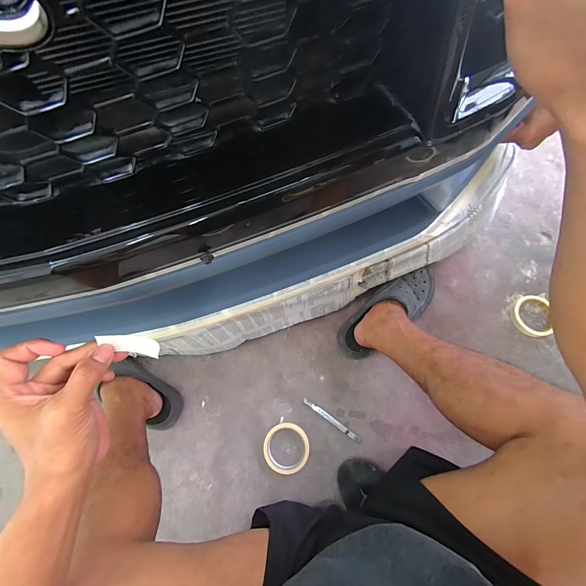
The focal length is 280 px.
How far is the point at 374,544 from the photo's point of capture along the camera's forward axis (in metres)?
0.336

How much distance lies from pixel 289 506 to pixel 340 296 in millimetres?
423

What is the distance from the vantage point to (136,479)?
41.0 centimetres

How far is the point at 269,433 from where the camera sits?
0.604 meters

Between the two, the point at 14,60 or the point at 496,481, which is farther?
the point at 496,481

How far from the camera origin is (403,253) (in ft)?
1.808

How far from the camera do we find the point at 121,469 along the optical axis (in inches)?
16.40

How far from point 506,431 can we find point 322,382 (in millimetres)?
351

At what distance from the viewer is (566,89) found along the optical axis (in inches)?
5.00

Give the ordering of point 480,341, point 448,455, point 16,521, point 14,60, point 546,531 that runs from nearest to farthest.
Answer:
point 14,60
point 16,521
point 546,531
point 448,455
point 480,341

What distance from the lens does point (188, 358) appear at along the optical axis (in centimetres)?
67.1

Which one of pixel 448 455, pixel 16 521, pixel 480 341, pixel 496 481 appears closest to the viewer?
pixel 16 521

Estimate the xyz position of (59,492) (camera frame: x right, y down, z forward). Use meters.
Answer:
(-0.193, 0.165, 0.229)

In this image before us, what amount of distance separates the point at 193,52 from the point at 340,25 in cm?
10.9

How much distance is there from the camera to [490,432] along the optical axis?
382mm

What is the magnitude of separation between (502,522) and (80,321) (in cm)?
70.7

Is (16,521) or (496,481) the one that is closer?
(16,521)

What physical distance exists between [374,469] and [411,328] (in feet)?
0.969

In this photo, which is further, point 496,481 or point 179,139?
point 496,481

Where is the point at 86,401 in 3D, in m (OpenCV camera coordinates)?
(-0.176, 0.092, 0.237)

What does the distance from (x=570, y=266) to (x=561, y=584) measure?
36.5cm

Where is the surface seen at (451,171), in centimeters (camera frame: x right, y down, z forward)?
(20.7, -15.9, 36.2)

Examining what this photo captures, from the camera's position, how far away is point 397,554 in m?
0.310
